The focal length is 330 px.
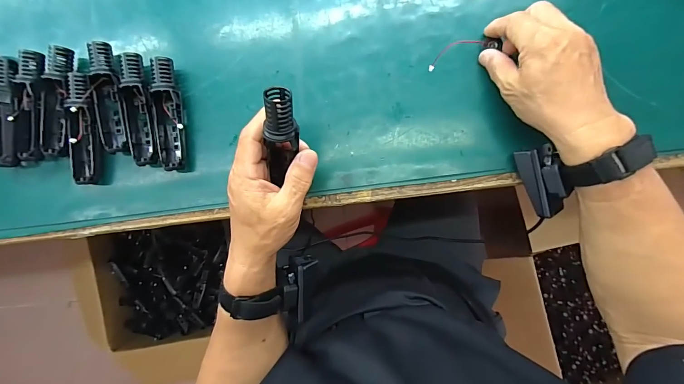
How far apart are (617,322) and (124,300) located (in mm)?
1075

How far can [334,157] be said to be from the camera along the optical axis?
372mm

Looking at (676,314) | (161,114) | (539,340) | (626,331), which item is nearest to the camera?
(676,314)

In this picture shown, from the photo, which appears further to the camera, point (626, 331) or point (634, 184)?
point (626, 331)

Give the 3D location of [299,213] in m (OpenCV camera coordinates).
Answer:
(-0.040, 0.020, 0.309)

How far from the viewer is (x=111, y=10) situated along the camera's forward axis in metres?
0.394

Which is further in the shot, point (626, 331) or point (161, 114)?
point (161, 114)

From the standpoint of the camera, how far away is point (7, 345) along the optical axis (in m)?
1.243

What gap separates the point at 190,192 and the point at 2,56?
0.262 m

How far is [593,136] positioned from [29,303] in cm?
172.5

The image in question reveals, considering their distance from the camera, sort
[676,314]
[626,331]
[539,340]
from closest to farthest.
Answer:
[676,314]
[626,331]
[539,340]

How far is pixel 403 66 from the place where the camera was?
36.7cm

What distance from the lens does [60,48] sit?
36.8 centimetres

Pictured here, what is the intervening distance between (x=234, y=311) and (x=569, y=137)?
34.3cm

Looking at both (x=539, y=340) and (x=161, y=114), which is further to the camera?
(x=539, y=340)

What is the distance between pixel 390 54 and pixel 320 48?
0.079 m

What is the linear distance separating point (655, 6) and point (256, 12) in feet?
1.401

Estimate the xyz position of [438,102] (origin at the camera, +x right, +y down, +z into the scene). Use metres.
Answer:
(0.106, -0.098, 0.366)

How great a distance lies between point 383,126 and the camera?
0.368 metres

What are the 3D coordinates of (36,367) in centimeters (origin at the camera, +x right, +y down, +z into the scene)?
(-117.6, 67.6, 128.7)

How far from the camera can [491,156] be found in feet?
1.167

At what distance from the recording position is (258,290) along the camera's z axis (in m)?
0.331

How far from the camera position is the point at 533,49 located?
0.286 m
